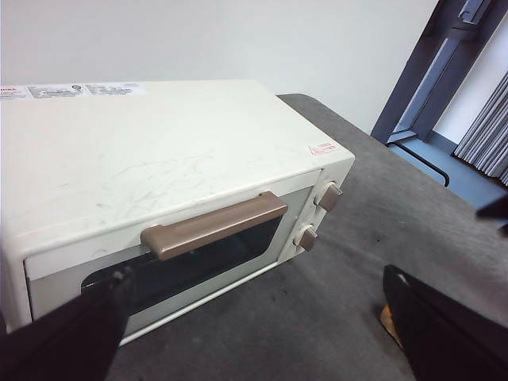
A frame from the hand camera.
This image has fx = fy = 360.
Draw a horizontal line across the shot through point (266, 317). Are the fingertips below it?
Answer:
No.
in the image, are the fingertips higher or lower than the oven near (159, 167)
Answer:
In the image, the fingertips appear lower than the oven near (159, 167).
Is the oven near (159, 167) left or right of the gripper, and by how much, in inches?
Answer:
To line the gripper up with the oven near (159, 167), it needs to move 3.5 in left.
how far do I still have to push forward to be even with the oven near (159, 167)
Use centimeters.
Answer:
In the pointing direction, the distance still to close between the jaws and the oven near (159, 167) is 19.4 cm.
